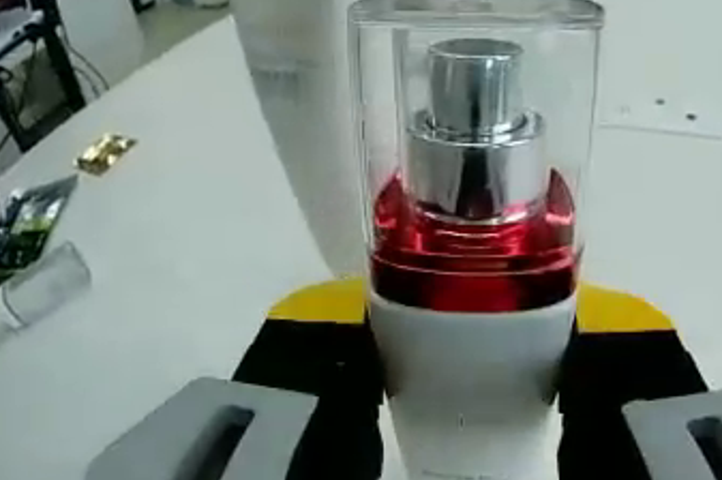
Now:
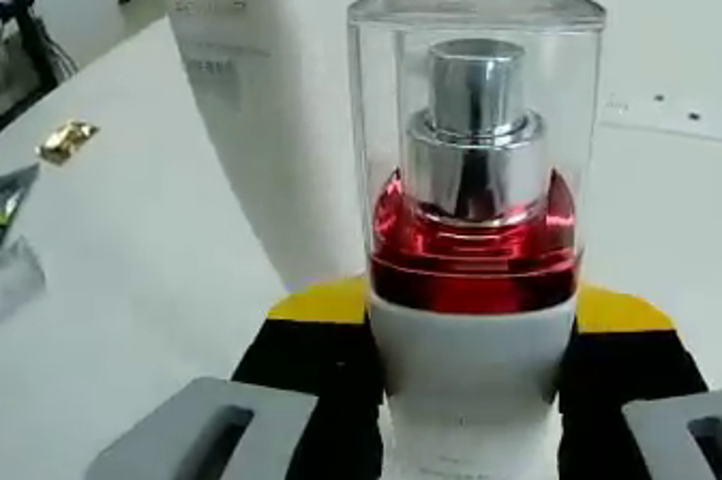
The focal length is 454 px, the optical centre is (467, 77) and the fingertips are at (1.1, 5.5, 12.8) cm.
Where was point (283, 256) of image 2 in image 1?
[332, 256]
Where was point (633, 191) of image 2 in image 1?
[633, 187]
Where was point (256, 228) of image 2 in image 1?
[313, 230]
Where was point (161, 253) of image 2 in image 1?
[202, 254]
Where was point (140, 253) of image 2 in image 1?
[181, 255]
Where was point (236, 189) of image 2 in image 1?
[297, 193]
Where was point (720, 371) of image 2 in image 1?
[720, 371]
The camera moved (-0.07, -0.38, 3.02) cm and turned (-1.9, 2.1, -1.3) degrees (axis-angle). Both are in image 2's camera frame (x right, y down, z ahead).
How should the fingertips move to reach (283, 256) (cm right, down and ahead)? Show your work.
Match in image 1: (332, 256)
Lens distortion: too large to triangulate
Depth by eye ≈ 14.9 cm
Right of the camera ≈ -6.8 cm
Down from the camera ≈ 6.6 cm
From the fingertips = (right, down, depth) − fingertips = (-6.8, 6.6, 14.9) − (1.1, 5.5, 12.8) = (-7.9, 1.1, 2.1) cm
Between the fingers? no
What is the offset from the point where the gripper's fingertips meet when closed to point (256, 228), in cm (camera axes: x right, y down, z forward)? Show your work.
Match in image 1: (313, 230)
Lens distortion: too large to triangulate
Depth by eye ≈ 14.5 cm
Right of the camera ≈ -7.6 cm
Down from the camera ≈ 5.5 cm
From the fingertips = (right, down, depth) − fingertips = (-7.6, 5.5, 14.5) − (1.1, 5.5, 12.8) = (-8.7, 0.0, 1.7) cm
Between the fingers? no
